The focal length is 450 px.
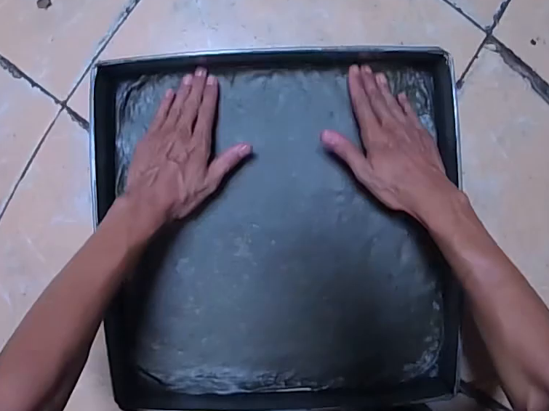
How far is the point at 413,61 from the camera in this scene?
51.1 cm

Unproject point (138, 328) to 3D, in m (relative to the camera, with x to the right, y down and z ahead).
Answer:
(-0.170, 0.152, 0.524)

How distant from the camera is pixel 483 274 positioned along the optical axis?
36.4 cm

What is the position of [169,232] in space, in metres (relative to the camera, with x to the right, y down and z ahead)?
(-0.123, 0.032, 0.517)

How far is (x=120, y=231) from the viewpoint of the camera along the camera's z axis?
395mm

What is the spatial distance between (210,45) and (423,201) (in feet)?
1.02

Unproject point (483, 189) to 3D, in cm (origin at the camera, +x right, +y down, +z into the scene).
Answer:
(26.2, -2.1, 51.9)

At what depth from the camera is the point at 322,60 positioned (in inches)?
19.85

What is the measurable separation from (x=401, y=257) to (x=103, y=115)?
0.39 m

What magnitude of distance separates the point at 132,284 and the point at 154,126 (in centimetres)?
19.0

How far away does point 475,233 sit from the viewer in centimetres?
38.9

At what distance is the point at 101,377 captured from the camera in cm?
52.1

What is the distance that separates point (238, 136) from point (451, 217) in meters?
0.26

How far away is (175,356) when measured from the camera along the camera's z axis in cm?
52.1

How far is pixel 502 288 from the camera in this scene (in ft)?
1.16

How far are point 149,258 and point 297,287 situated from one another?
0.18 metres

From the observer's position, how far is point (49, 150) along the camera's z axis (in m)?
0.52
